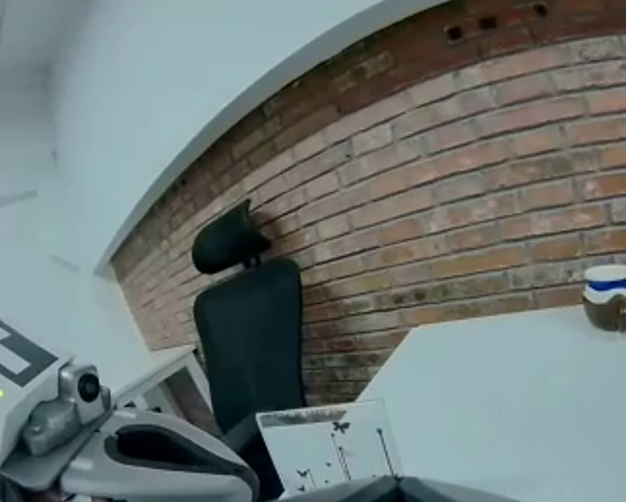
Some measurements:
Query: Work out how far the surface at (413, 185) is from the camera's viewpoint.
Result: 0.693 m.
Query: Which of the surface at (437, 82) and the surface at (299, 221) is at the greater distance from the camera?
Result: The surface at (299, 221).
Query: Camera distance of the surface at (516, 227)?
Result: 0.552 m.
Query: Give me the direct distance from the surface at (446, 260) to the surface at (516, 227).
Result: 0.183 m.
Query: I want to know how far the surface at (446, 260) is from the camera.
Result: 0.665 m.
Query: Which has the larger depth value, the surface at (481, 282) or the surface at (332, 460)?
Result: The surface at (481, 282).
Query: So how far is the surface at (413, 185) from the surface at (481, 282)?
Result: 0.285 m.
